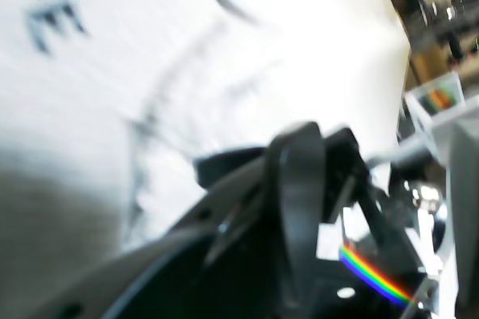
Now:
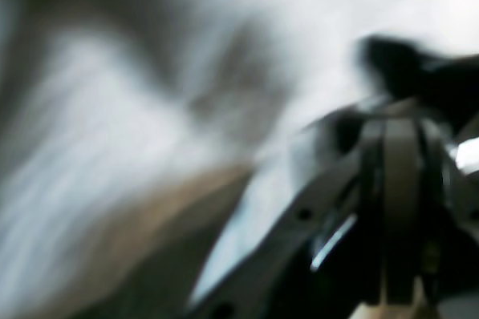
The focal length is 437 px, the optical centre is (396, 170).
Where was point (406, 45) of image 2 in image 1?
[253, 145]
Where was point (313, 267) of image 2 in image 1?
on the gripper
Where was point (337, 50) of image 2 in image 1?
[180, 177]
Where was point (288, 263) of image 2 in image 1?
on the gripper
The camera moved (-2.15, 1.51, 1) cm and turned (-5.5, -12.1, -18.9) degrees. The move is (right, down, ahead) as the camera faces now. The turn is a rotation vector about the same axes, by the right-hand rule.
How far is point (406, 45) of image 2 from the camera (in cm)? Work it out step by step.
In image 1: (253, 145)
Lens distortion: small
Without the rotation = (253, 145) rotated by (5.5, 12.1, 18.9) degrees = (369, 76)
Parallax in x = 369 − 406 = -37 px
Pixels from centre = 369 − 396 = -27 px
Depth = (focal length × move right − pixels from centre × move ahead) / parallax = (437 × (-2.15) − (-27) × 1) / (-37) = (-939.55 − (-27)) / (-37) = -912.55 / (-37) = 24.7 cm
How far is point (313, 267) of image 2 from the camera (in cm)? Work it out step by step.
In image 1: it moves with the camera, so can't triangulate
Estimated depth ≈ 7.9 cm
